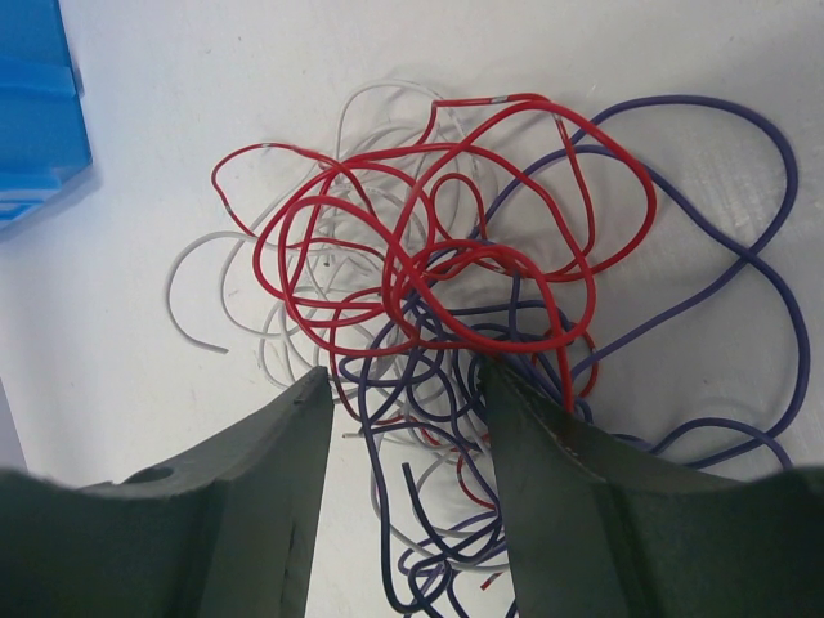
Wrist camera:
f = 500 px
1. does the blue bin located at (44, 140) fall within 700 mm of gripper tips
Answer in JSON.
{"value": true}
